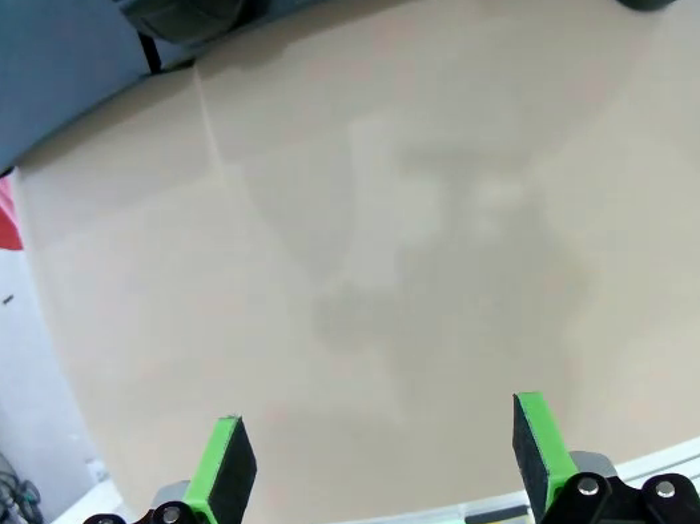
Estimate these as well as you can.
the stand at [41, 73] depth estimate (centimetres): 29
measured depth of the spot at pixel [575, 228] (centimetres): 30
Euclidean the stand at [41, 73]–the spot at pixel [473, 279] (centimetres): 35
